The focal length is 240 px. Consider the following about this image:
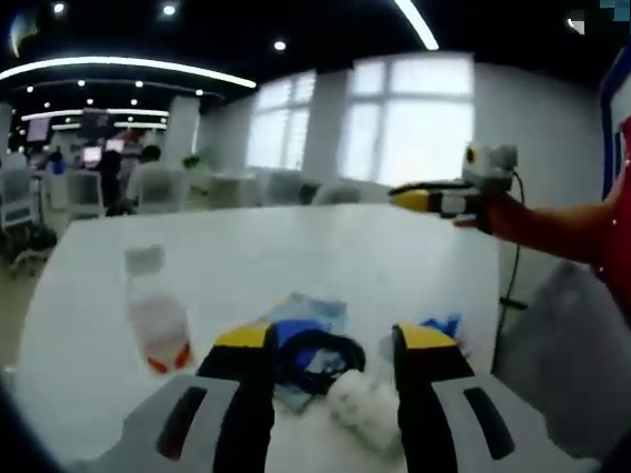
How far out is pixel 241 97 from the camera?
4478 mm

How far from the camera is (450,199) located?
0.862 ft

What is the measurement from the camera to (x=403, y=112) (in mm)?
2342

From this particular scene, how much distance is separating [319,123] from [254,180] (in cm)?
124.9

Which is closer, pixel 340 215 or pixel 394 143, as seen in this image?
pixel 340 215

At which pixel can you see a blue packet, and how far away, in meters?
(301, 312), 0.378 meters

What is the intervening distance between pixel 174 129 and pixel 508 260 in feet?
21.201

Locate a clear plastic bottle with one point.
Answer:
(157, 315)

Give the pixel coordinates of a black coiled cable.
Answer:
[321, 360]

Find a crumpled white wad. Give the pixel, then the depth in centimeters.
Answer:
[366, 401], 17.0 centimeters

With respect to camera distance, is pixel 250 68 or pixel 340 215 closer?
pixel 340 215

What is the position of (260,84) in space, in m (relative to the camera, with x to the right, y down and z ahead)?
(-1.186, -3.073, 4.012)

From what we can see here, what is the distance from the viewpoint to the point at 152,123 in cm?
439.1

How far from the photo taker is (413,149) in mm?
2353

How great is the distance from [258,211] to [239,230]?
1.250 feet

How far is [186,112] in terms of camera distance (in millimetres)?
4483

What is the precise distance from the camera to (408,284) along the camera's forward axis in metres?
0.547

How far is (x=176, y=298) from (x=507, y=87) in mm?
3007

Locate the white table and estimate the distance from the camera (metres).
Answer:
(301, 249), 0.724 metres

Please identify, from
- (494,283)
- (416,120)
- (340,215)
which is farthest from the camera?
(416,120)

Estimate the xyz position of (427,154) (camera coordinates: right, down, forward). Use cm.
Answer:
(121.3, -89.0, 225.8)

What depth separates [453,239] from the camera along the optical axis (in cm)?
113.5
